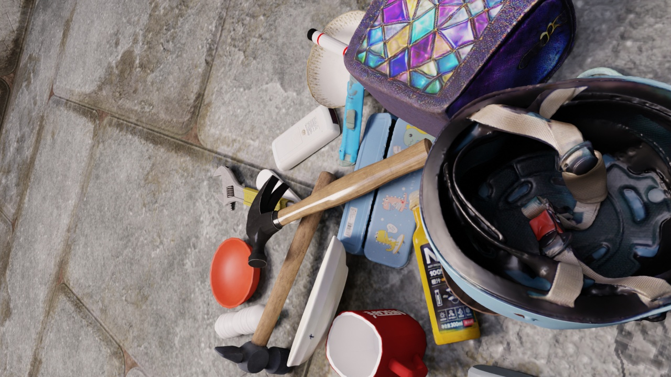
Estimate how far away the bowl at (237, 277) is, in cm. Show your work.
Endpoints: (234, 237), (234, 307)
Physical span: about 12.4 cm
Span in pixels = 307 - 237 = 70 px
Focal length: about 480 px
Depth = focal length * physical span / span in pixels = 480 * 12.4 / 70 = 85.0 cm
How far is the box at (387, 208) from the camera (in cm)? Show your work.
Endpoints: (404, 121), (370, 260)
Physical span: about 20.0 cm
Span in pixels = sqrt((404 - 370)^2 + (260 - 121)^2) = 143 px
Depth = focal length * physical span / span in pixels = 480 * 20.0 / 143 = 67.1 cm
